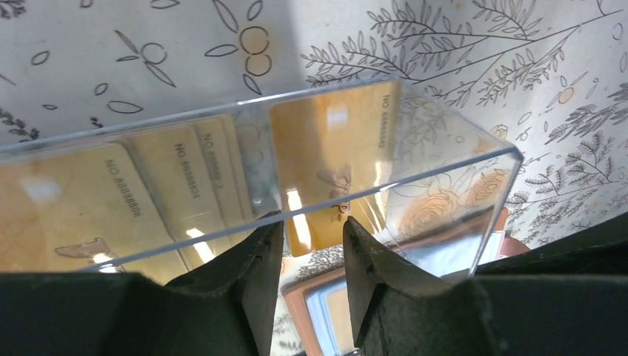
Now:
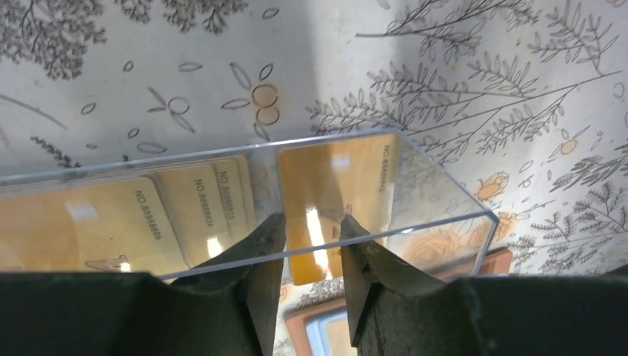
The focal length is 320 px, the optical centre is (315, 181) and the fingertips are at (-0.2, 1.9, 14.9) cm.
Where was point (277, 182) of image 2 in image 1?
[270, 143]
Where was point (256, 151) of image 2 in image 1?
[246, 108]
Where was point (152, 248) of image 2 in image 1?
[131, 227]
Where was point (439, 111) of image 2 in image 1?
[442, 57]
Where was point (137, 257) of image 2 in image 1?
[115, 239]
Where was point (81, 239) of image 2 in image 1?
[46, 221]
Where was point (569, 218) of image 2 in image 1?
[561, 171]
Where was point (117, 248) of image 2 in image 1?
[90, 229]
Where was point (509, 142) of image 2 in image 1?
[509, 91]
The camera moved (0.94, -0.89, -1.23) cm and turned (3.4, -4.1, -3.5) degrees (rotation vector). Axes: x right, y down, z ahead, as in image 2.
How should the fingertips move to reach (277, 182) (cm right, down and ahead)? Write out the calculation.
Same point in image 1: (270, 143)
Lens distortion: small
Corrected for the turn = (270, 143) rotated by (-3.4, 4.1, 3.5) degrees = (295, 160)
Disparity in y = 160 - 182 = -22 px
Pixels from centre = 160 - 181 = -21 px
Depth = (focal length * move down - pixels from centre * move ahead) / disparity = (320 * (-0.89) - (-21) * (-1.23)) / (-22) = (-284.8 - 25.83) / (-22) = -310.63 / (-22) = 14.1 cm
Right of the camera = (x - centre x) * depth / focal length = (277 - 315) * 14.1 / 320 = -1.7 cm
Down from the camera = (y - centre y) * depth / focal length = (182 - 181) * 14.1 / 320 = 0.0 cm
Offset = (right, down, depth) - fingertips = (-1.7, 0.0, 14.1) - (-0.2, 1.9, 14.9) = (-1.5, -1.9, -0.8) cm
Would the fingertips close on that exact spot? maybe
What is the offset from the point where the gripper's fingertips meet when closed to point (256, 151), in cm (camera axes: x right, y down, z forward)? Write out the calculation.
Same point in image 1: (246, 108)
Lens distortion: small
Corrected for the turn = (246, 108) rotated by (-3.4, 4.1, 3.5) degrees = (274, 125)
Disparity in y = 125 - 151 = -26 px
Pixels from centre = 125 - 181 = -56 px
Depth = (focal length * move down - pixels from centre * move ahead) / disparity = (320 * (-0.89) - (-56) * (-1.23)) / (-26) = (-284.8 - 68.88) / (-26) = -353.68 / (-26) = 13.6 cm
Right of the camera = (x - centre x) * depth / focal length = (256 - 315) * 13.6 / 320 = -2.5 cm
Down from the camera = (y - centre y) * depth / focal length = (151 - 181) * 13.6 / 320 = -1.3 cm
Offset = (right, down, depth) - fingertips = (-2.5, -1.3, 13.6) - (-0.2, 1.9, 14.9) = (-2.3, -3.2, -1.3) cm
Would the fingertips close on that exact spot? no
